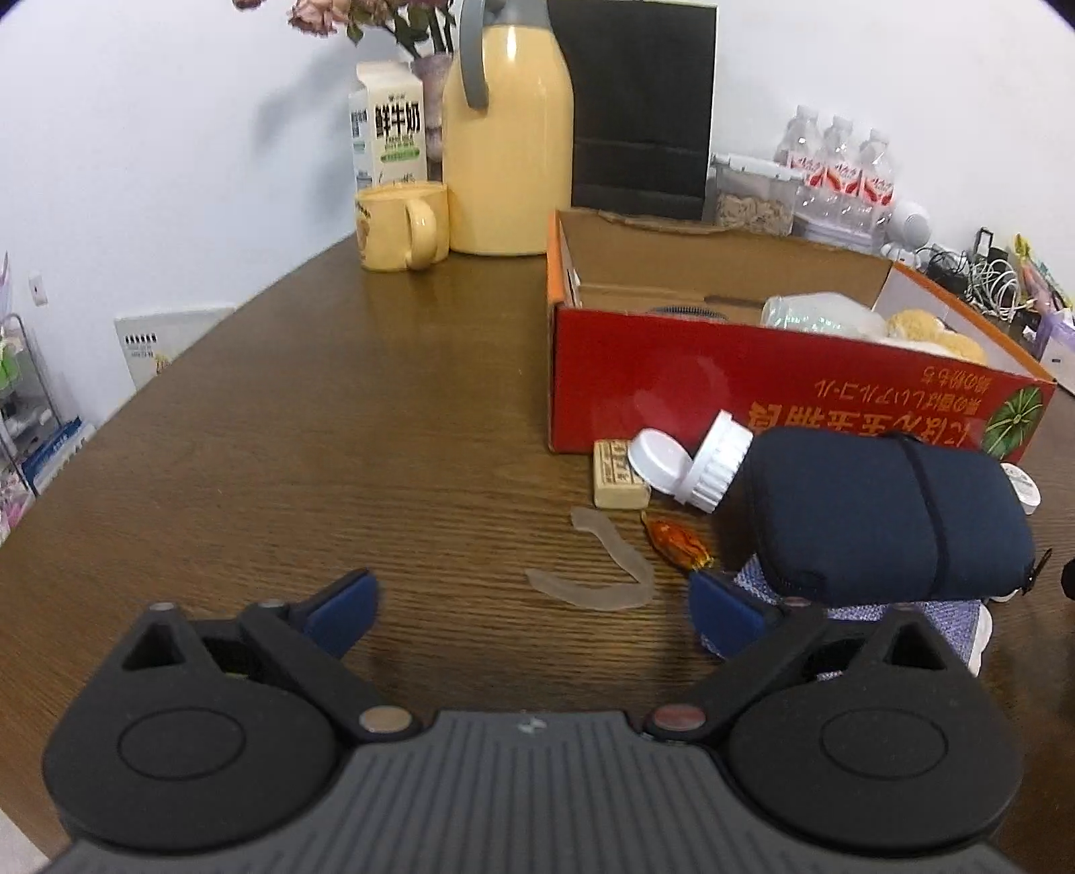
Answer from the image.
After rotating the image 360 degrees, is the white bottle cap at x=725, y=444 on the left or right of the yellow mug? Right
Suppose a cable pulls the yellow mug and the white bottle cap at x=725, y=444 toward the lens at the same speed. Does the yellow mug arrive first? No
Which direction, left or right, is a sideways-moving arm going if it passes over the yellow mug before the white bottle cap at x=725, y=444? Right
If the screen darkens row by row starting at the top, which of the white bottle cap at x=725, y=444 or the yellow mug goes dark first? The yellow mug
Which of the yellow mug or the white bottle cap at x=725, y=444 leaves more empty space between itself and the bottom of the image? The yellow mug
